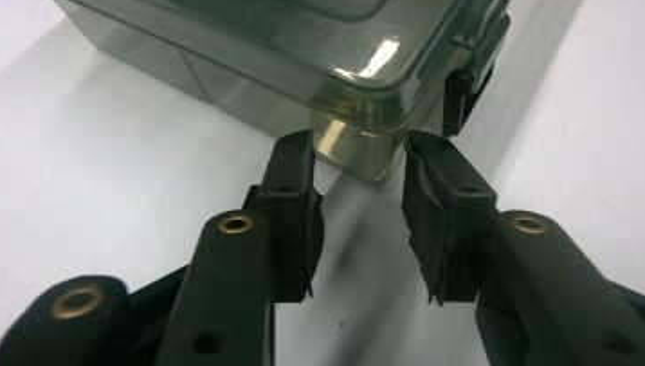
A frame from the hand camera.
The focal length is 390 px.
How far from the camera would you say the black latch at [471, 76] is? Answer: 9.3 cm, roughly.
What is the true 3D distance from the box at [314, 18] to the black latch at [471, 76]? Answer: About 4.0 cm.
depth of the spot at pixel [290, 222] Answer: I'd say 7.4 cm.
